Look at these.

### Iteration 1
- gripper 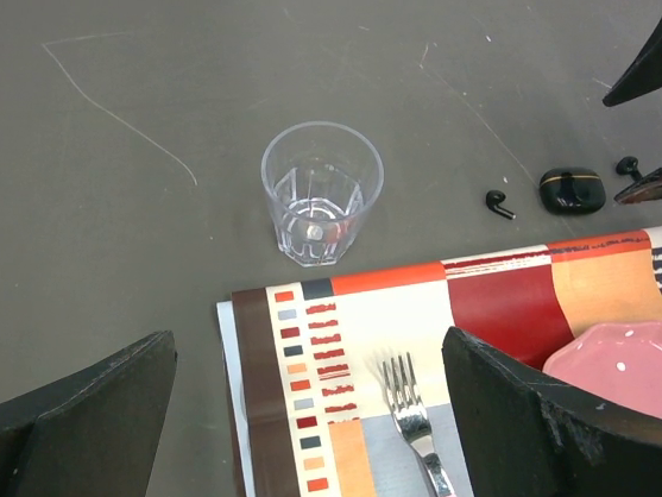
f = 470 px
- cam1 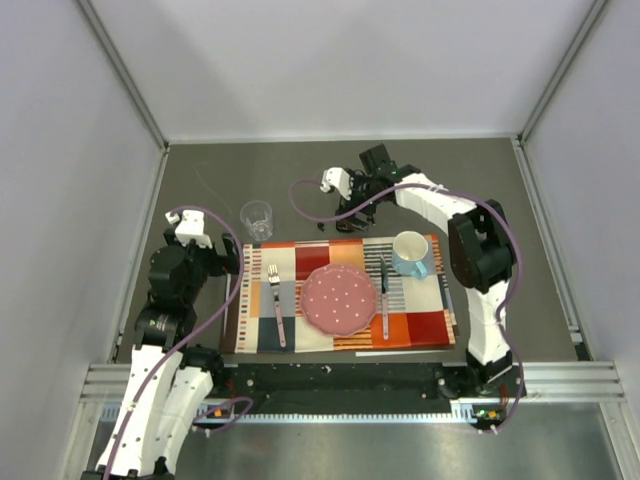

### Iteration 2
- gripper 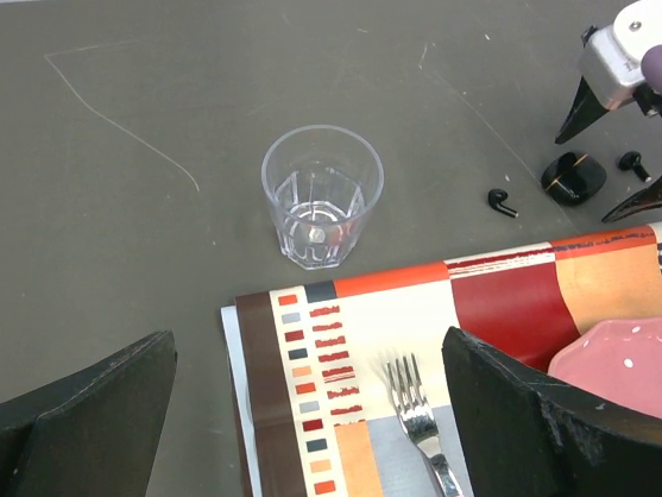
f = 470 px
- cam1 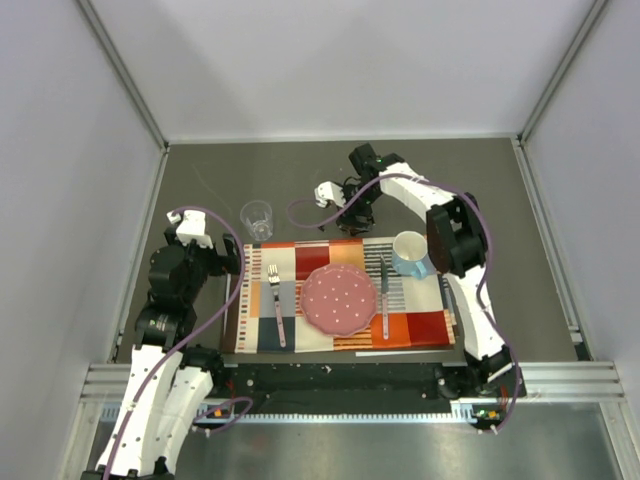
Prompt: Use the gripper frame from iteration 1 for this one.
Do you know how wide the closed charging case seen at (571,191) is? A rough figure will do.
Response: 0.06 m.

